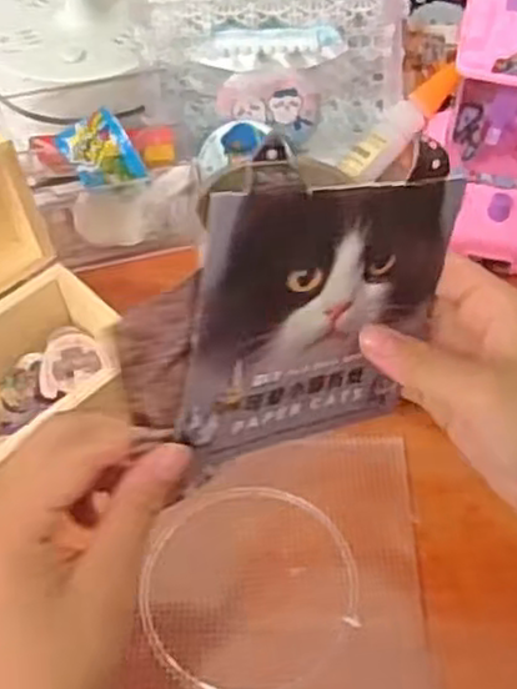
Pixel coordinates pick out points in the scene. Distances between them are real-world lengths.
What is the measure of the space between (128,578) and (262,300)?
0.101 m

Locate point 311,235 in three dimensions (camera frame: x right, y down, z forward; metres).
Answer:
(0.018, -0.037, 0.289)

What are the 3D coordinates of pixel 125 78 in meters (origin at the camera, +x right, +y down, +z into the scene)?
(-0.076, -0.152, 0.488)

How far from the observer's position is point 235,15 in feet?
1.526

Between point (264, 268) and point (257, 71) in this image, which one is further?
point (257, 71)

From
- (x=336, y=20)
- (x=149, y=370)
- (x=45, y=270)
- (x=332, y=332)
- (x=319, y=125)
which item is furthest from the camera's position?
(x=319, y=125)

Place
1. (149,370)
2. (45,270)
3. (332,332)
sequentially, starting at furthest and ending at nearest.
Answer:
(45,270) → (332,332) → (149,370)

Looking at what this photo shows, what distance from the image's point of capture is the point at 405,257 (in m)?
0.325

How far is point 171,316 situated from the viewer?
275 millimetres

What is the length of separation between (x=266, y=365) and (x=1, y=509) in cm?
10.0

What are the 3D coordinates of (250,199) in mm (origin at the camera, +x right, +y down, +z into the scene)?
(-2, -45, 266)

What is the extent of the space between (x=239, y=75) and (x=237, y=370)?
243 millimetres

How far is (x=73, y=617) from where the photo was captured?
27.7 cm

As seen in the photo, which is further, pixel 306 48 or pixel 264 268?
pixel 306 48

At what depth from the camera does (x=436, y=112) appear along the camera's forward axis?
49.1 centimetres

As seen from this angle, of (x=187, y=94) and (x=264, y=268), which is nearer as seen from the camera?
(x=264, y=268)

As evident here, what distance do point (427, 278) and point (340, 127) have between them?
206 mm

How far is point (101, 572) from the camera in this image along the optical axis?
0.284m

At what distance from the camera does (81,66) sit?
1.605ft

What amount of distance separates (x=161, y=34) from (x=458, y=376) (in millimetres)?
272

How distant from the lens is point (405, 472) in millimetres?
407

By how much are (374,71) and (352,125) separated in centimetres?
3.6

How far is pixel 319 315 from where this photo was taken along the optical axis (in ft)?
1.028
